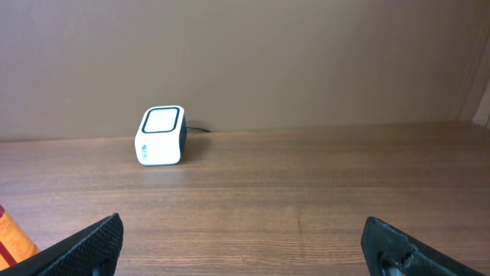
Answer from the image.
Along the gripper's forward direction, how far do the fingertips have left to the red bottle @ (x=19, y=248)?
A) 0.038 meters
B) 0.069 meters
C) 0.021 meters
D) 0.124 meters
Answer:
B)
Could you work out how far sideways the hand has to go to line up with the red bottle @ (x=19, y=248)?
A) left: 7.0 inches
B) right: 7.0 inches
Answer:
A)
